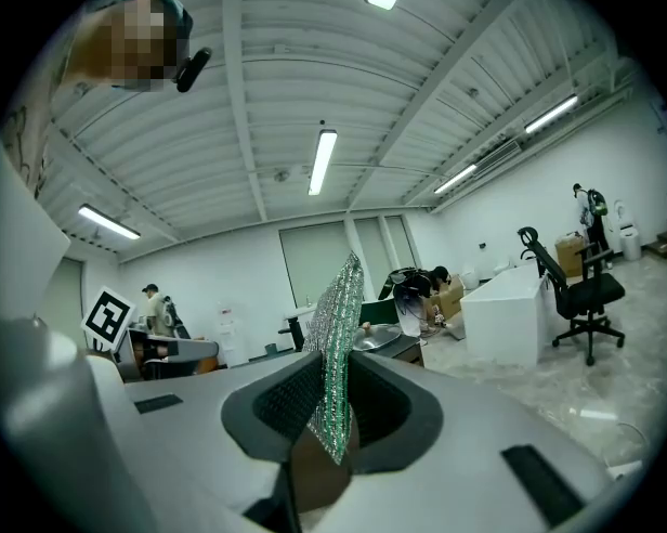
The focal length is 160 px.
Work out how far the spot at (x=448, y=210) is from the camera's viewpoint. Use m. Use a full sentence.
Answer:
From where the picture was taken, the spot at (x=448, y=210) is about 4.448 m away.
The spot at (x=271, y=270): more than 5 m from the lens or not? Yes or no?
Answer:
No.
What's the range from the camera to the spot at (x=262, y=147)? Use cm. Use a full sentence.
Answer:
The camera sees the spot at (x=262, y=147) at a depth of 173.0 cm.
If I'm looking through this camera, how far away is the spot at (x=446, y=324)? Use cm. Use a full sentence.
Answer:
In this image, the depth of the spot at (x=446, y=324) is roughly 217.8 cm.
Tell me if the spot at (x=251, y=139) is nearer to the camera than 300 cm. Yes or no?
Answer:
Yes.
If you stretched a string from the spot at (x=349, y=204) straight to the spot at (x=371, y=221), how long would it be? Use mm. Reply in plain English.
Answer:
Straight-line distance, the spot at (x=349, y=204) to the spot at (x=371, y=221): 964 mm.
